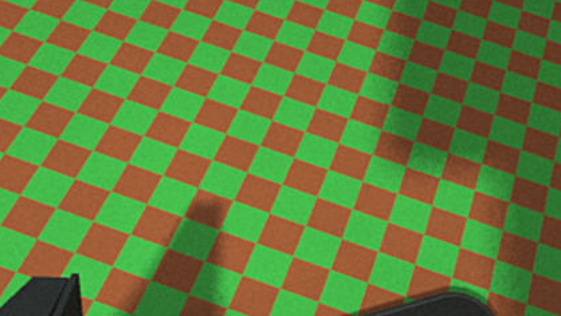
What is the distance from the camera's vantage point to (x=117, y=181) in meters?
0.23

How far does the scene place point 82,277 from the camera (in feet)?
0.70

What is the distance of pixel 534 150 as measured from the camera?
9.89 inches

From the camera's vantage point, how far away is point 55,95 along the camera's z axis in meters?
0.24

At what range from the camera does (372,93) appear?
10.12 inches

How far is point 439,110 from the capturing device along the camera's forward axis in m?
0.26

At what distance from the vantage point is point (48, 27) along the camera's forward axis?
25.8 centimetres

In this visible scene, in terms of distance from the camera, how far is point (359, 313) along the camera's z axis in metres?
0.21
